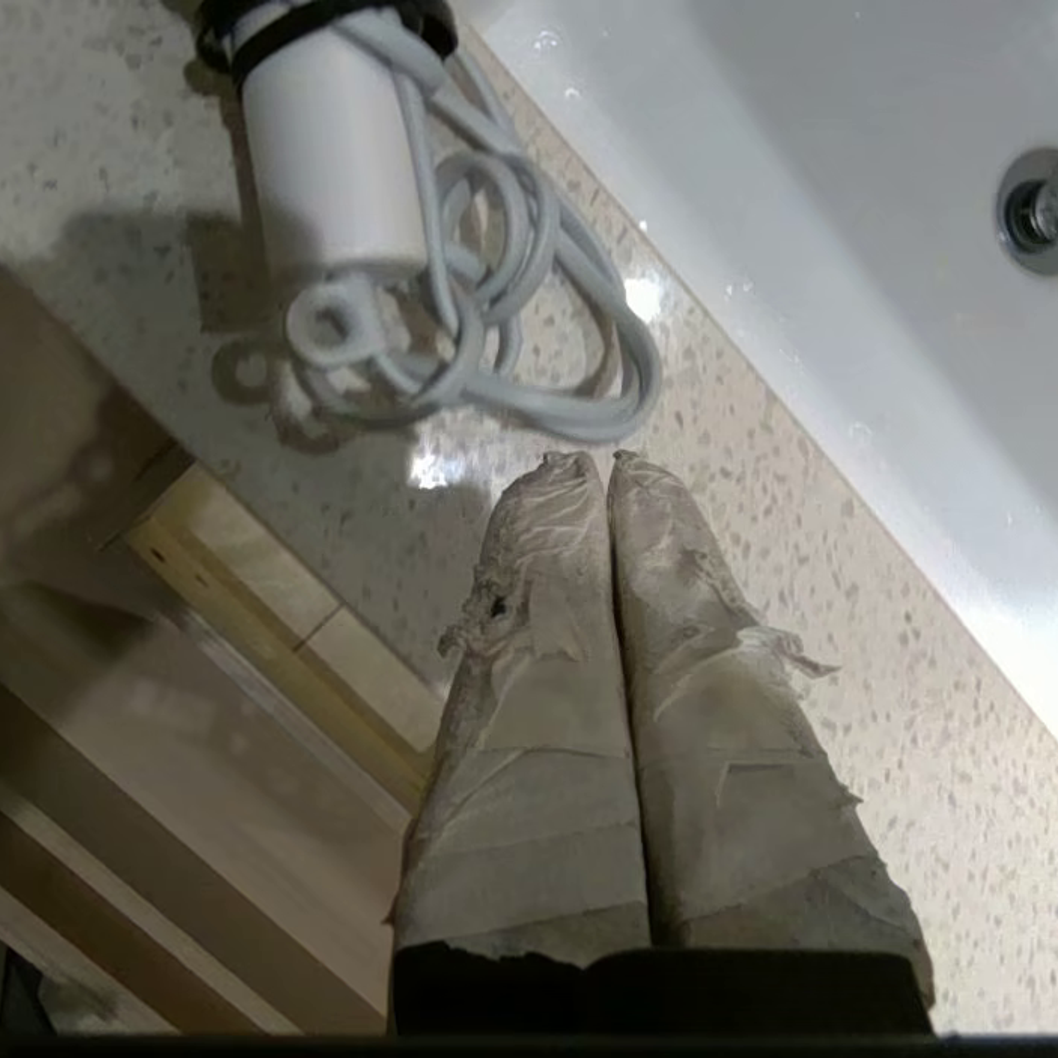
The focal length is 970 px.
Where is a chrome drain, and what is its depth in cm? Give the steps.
Location: (1045, 208)
Edges: (1048, 148), (1048, 276)
Size in the image = 276 − 148 = 128 px
Physical size ≈ 6.2 cm
Depth = focal length × physical size / size in the image = 970 × 6.2 / 128 = 47.0 cm
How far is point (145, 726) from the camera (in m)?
0.799
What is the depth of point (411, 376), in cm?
23.8
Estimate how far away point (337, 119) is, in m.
0.209
